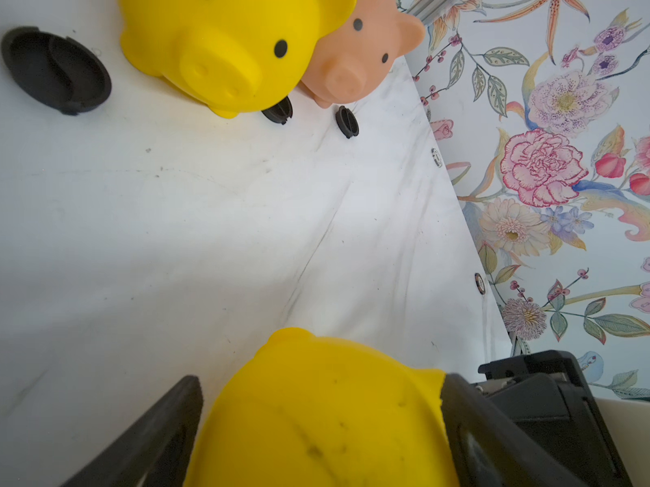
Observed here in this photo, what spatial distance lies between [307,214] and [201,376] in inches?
5.14

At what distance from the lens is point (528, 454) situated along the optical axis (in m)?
0.064

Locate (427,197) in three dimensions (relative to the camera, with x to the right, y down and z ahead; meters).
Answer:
(0.170, -0.073, 0.456)

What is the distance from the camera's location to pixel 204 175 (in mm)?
163

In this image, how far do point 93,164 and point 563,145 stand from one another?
2.385 feet

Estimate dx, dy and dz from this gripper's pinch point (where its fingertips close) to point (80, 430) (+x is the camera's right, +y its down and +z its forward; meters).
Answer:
(-0.088, 0.015, 0.003)

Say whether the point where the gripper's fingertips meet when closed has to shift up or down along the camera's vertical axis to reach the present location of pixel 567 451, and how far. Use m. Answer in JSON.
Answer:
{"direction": "down", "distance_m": 0.046}

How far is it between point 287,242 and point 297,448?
5.44 inches

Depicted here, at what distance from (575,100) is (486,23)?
0.773ft

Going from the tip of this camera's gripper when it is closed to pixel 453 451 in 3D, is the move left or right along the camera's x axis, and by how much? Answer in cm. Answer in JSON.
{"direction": "right", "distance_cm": 4.3}

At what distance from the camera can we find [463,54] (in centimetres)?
61.3

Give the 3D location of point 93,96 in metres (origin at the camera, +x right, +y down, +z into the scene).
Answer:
(-0.110, -0.065, 0.126)

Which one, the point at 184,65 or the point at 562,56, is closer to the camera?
the point at 184,65

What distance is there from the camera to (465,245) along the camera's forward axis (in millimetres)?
541

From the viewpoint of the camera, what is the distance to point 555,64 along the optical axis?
527 mm

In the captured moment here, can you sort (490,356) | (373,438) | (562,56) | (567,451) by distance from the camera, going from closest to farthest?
(373,438) → (567,451) → (490,356) → (562,56)

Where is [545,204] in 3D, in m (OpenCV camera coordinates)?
(0.458, -0.077, 0.572)

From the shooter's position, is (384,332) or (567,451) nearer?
(567,451)

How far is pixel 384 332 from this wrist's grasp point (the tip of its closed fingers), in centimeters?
17.2

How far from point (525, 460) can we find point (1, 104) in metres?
0.204

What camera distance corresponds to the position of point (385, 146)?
0.386 metres

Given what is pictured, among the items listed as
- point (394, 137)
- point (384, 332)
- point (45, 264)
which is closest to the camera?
point (45, 264)

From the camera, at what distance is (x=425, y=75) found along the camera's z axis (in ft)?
2.185

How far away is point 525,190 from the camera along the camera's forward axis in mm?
588

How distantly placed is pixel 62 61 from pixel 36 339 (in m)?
0.113

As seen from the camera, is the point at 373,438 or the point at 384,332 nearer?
the point at 373,438

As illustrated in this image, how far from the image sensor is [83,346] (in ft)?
0.345
